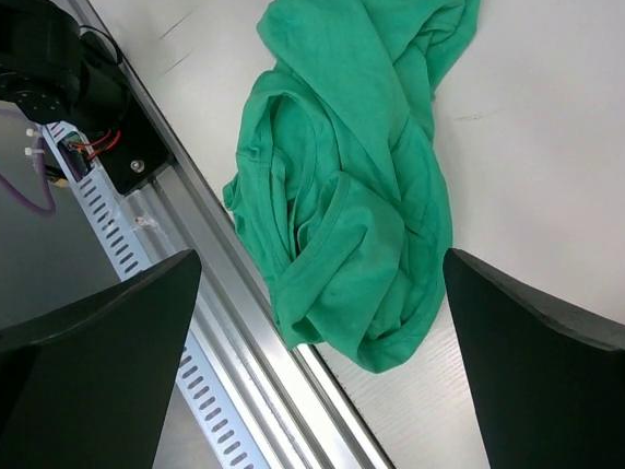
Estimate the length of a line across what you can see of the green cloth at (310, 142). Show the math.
True size ≈ 16.9 cm
Edges: (240, 133), (435, 158)
Size in pixels = √((435 − 240)² + (158 − 133)²) = 197 px
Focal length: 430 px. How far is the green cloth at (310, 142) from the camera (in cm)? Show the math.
Distance from the camera = focal length × true size / size in pixels = 430 × 16.9 / 197 = 36.9 cm
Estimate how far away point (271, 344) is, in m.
0.390
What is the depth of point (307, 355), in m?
0.381
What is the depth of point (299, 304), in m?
0.336
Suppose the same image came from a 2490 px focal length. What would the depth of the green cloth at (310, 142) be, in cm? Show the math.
Distance from the camera = focal length × true size / size in pixels = 2490 × 16.9 / 197 = 213.6 cm
